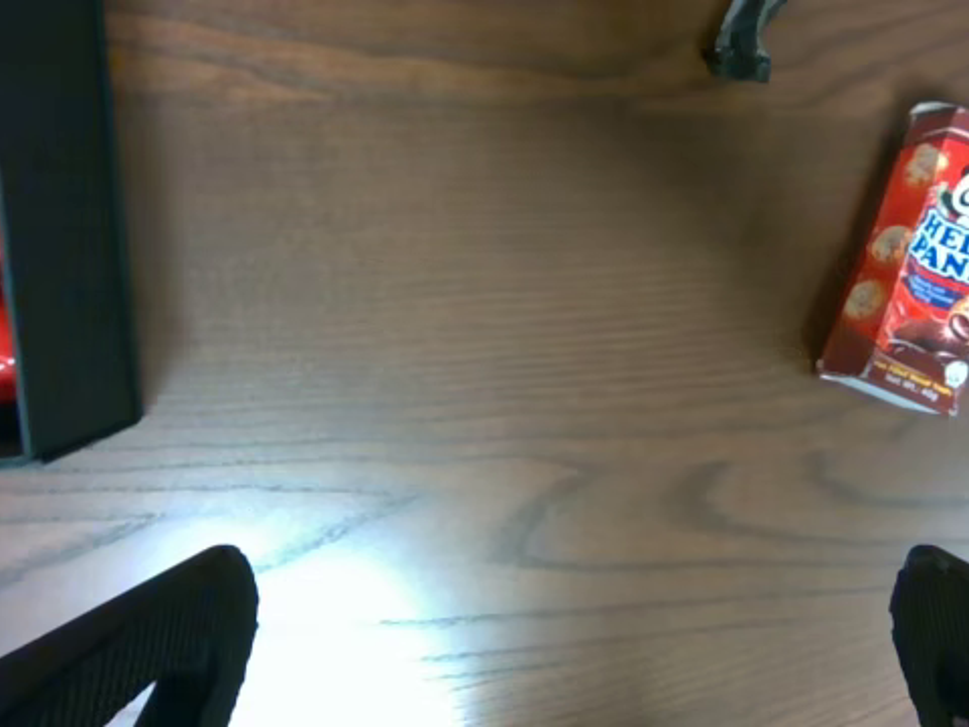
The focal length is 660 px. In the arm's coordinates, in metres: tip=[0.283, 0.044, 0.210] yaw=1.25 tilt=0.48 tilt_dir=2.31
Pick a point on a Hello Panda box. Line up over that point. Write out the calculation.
Hello Panda box: at (933, 265)
Going straight down, the gripper lands at: (456, 425)
Gap right in the image ≈ 0.227 m
Gap up in the image ≈ 0.080 m
Image right, in the arm's axes = (cos(yaw), sin(yaw)) = (cos(1.25), sin(1.25)) = (0.315, 0.949)
Image up, in the arm's axes = (-sin(yaw), cos(yaw)) = (-0.949, 0.315)
Move = gap right * image right + gap up * image up = 0.227 * (0.315, 0.949) + 0.080 * (-0.949, 0.315) = (-0.004, 0.241) m
New position = tip + move = (0.283, 0.044) + (-0.004, 0.241) = (0.279, 0.285) m
Distance to move = sqrt((-0.004)^2 + 0.241^2) = 0.241 m
Already lined up (within 0.02 m)? 0.241 >= 0.02, so no
